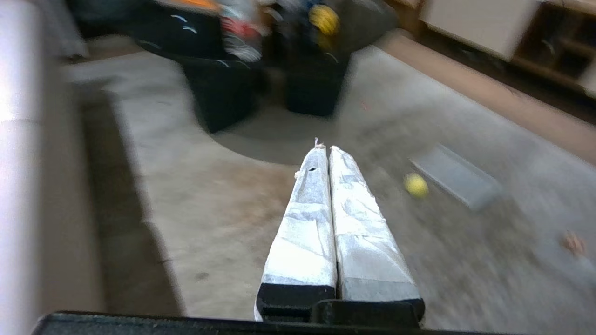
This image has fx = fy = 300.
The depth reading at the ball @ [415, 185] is 99.4 cm.
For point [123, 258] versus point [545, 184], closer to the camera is point [123, 258].
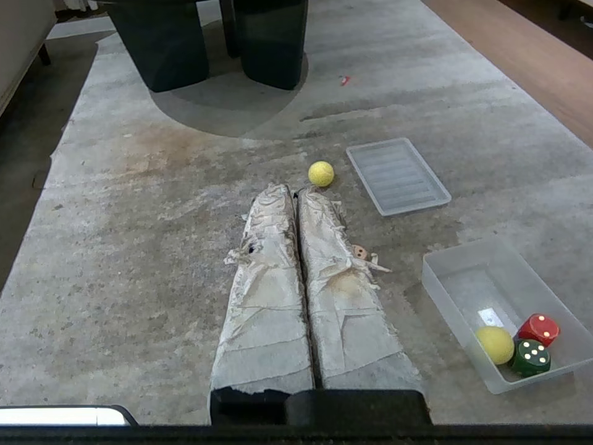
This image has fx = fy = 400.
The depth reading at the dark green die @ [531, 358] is 68.5 cm.
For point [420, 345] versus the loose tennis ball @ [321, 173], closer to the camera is point [420, 345].
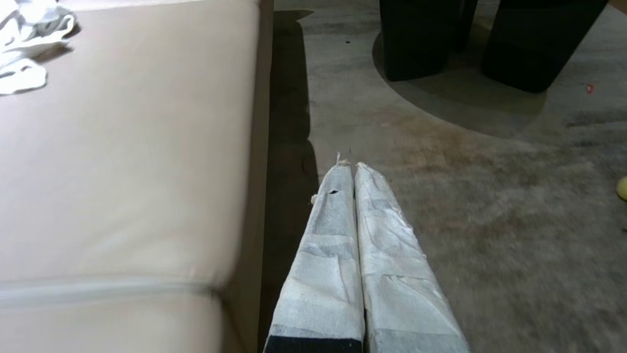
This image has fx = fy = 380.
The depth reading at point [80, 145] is 50.2 cm.
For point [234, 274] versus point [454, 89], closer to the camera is point [234, 274].
